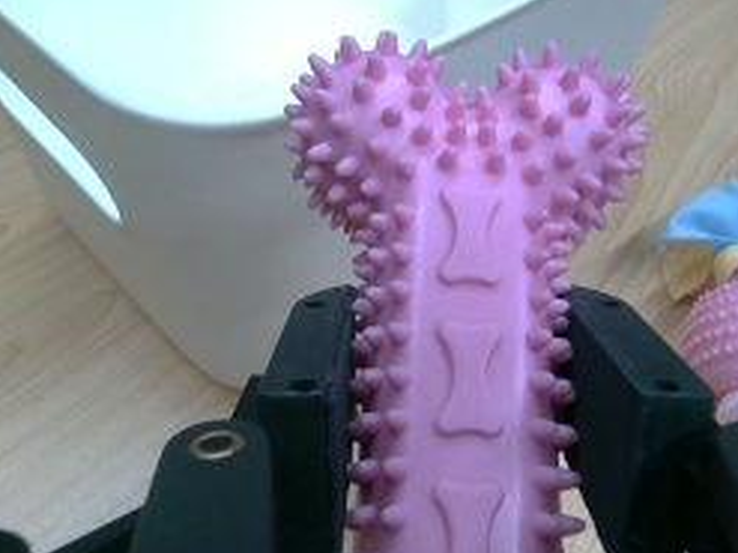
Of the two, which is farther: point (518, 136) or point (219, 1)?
point (219, 1)

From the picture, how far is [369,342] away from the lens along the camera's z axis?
0.089m

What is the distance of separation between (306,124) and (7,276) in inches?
9.46

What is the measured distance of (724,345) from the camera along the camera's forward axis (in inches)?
9.54

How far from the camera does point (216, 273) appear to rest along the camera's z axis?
0.183 m

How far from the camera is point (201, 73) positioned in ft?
1.121

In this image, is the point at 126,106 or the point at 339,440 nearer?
the point at 339,440

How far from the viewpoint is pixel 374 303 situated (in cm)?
9.0

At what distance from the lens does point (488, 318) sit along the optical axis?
0.283 ft

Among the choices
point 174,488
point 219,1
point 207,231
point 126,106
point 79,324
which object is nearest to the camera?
point 174,488

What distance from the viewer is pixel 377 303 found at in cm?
8.9

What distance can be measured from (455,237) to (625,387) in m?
0.030

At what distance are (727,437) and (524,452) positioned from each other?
0.076 feet

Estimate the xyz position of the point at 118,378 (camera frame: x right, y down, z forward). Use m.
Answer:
(-0.100, 0.041, 0.262)

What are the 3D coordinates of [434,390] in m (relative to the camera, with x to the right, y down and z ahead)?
(0.008, 0.015, 0.082)

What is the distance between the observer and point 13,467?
9.38 inches

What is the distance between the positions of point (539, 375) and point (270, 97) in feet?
1.016
